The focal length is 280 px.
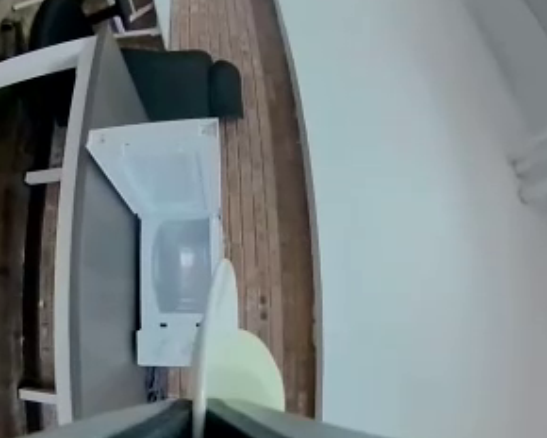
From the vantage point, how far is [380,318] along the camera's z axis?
121.2 cm

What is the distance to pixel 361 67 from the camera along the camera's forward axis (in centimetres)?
157.4

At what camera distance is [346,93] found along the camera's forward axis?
1.495 m

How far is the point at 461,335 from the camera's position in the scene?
1276mm

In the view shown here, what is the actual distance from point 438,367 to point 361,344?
1.471 feet

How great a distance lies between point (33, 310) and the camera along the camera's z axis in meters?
1.010

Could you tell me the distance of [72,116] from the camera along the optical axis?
1.681 ft

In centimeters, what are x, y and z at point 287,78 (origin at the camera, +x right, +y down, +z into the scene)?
(10.3, -80.4, 162.0)

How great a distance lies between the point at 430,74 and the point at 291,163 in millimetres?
1101

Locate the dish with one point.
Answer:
[210, 355]

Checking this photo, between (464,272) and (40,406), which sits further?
(464,272)

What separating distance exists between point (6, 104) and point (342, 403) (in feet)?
6.370

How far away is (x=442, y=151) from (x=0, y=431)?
8.460 ft

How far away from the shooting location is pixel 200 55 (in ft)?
4.585

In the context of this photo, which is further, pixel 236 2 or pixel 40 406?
pixel 236 2

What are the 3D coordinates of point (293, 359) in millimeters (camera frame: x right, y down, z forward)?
(111, 632, 1215)

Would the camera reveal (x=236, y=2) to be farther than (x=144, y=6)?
Yes

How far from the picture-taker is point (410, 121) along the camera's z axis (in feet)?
5.012
